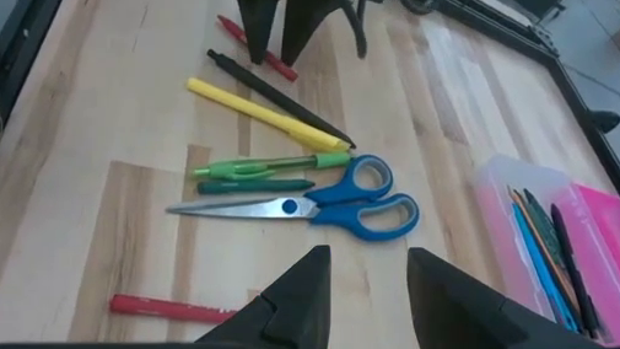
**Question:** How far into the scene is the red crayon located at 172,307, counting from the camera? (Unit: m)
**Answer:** 0.212m

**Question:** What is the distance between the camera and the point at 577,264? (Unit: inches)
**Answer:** 15.4in

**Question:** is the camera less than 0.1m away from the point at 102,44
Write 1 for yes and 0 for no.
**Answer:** 0

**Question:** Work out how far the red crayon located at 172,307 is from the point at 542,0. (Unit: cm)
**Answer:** 430.6cm

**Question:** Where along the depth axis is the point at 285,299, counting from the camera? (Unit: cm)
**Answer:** 7.2cm

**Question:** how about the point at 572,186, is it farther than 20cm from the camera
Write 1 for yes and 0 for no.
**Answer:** 1

